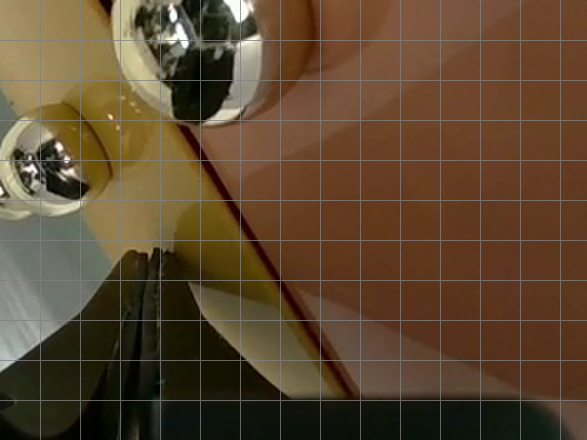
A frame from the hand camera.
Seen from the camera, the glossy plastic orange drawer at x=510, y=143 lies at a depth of 2.9 inches.
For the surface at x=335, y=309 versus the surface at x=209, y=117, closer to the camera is the surface at x=209, y=117.
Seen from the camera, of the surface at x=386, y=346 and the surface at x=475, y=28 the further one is the surface at x=386, y=346.
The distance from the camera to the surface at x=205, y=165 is 4.8 inches.
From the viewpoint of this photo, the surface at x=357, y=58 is 3.1 inches away.
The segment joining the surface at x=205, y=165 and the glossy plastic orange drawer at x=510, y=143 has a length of 2.4 inches.
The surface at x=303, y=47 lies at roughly 3.2 inches from the camera.
